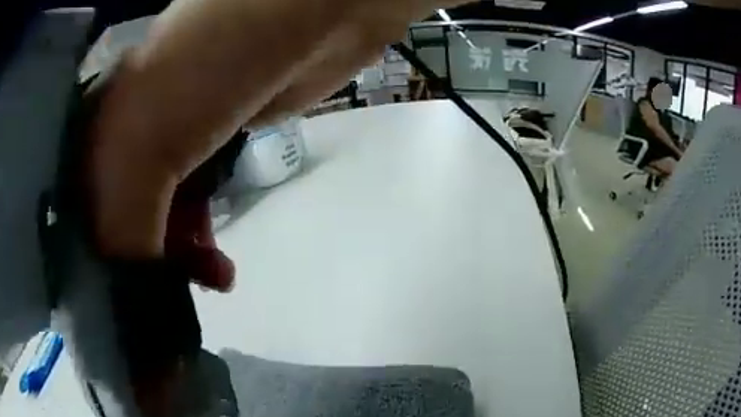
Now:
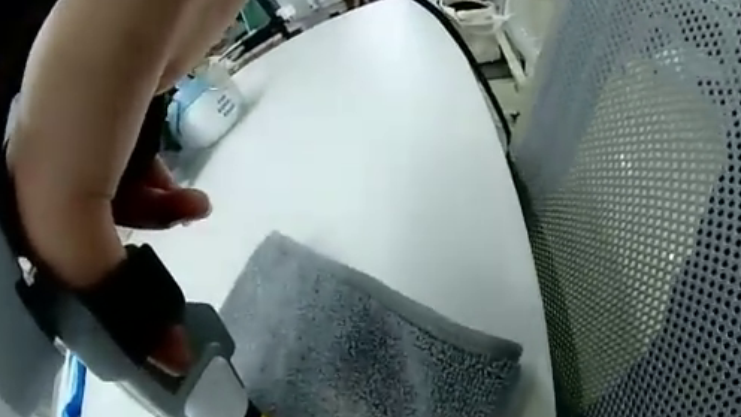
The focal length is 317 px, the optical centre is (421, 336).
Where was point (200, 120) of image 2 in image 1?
[264, 157]
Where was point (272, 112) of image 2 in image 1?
[333, 183]
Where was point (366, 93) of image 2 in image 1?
[436, 204]
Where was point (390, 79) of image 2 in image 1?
[461, 197]
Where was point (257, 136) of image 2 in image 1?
[314, 203]
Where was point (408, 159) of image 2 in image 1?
[478, 297]
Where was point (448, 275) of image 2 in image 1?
out of view
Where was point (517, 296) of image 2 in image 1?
out of view
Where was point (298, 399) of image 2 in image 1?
out of view
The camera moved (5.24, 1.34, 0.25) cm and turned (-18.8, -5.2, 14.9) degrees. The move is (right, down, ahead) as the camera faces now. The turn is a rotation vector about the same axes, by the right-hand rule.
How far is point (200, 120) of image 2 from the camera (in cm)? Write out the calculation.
Match in image 1: (264, 157)
Lens distortion: too large to triangulate
Depth ~ 34.4 cm
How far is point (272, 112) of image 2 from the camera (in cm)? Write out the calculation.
Match in image 1: (333, 183)
Lens distortion: too large to triangulate
Depth ~ 35.1 cm
